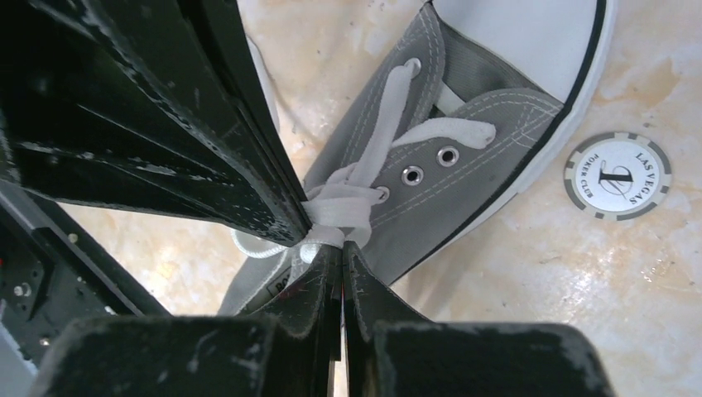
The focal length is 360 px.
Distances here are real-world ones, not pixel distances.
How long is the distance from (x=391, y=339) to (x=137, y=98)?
0.081 meters

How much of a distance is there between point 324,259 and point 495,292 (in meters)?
0.111

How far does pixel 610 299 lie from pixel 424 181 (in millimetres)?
106

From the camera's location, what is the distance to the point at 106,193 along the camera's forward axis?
103mm

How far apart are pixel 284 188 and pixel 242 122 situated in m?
0.026

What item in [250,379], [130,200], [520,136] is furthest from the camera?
[520,136]

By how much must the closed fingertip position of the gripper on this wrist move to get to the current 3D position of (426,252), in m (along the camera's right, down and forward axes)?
(0.040, 0.004, 0.021)

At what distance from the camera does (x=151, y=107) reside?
8.4cm

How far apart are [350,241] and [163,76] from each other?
0.089 meters

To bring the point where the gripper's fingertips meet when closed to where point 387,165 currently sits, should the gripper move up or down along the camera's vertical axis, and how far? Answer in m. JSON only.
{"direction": "up", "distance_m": 0.035}

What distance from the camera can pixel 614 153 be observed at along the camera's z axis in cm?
16.1

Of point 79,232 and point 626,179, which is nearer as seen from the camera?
point 626,179

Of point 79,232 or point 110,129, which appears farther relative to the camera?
point 79,232

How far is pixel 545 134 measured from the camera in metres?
0.148

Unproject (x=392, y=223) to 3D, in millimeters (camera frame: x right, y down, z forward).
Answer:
(19, 10, 161)

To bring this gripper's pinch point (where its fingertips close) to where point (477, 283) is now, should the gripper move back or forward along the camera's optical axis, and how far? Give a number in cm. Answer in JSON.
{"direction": "forward", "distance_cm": 4.1}

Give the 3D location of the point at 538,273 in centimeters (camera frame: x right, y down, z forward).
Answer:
(9.4, 3.6, 17.8)

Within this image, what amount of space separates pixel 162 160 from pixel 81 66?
0.087ft

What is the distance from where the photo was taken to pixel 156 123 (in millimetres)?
88

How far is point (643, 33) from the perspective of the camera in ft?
0.514

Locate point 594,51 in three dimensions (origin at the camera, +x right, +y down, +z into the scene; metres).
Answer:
(0.095, -0.058, 0.137)

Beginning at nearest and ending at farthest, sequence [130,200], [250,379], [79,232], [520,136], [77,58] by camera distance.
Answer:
[250,379], [77,58], [130,200], [520,136], [79,232]

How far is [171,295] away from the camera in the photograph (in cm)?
28.2

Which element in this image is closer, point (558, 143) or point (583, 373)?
point (583, 373)

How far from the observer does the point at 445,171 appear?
152 millimetres

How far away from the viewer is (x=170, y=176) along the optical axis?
0.105 metres

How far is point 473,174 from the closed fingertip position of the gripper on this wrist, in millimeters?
64
